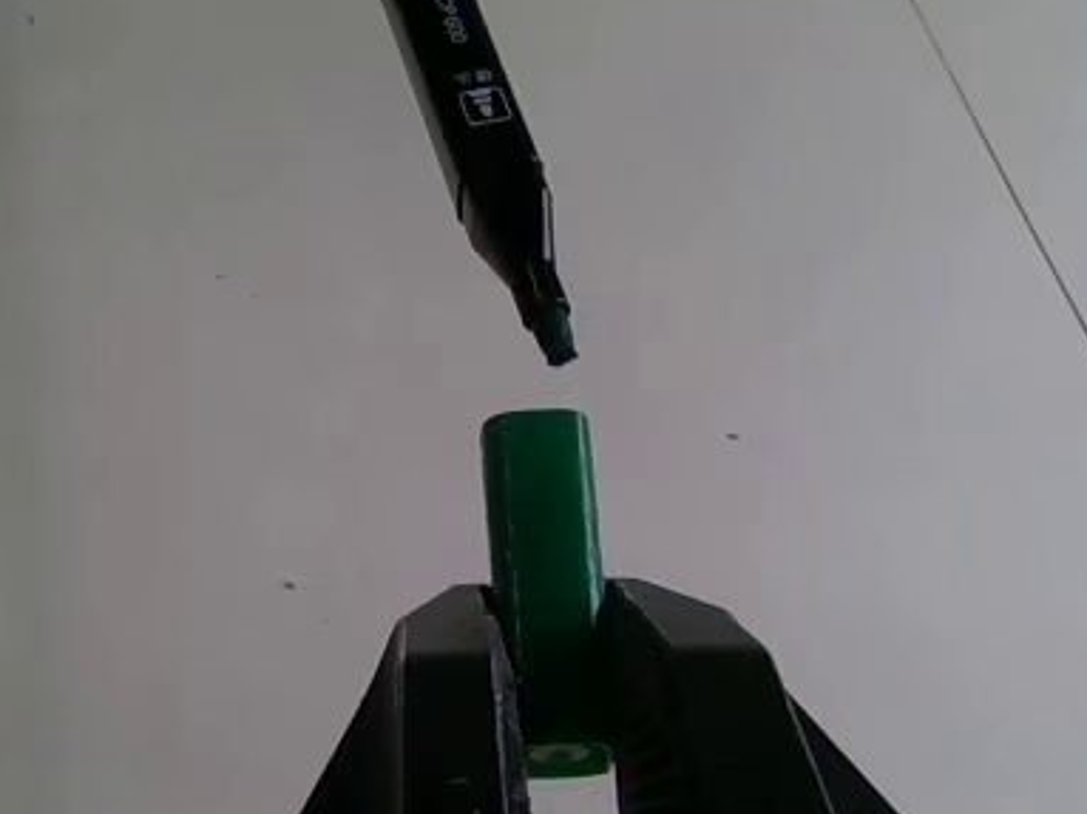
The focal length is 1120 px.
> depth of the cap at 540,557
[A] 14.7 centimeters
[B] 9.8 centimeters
[B] 9.8 centimeters
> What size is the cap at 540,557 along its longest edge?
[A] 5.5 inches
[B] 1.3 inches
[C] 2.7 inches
[B] 1.3 inches
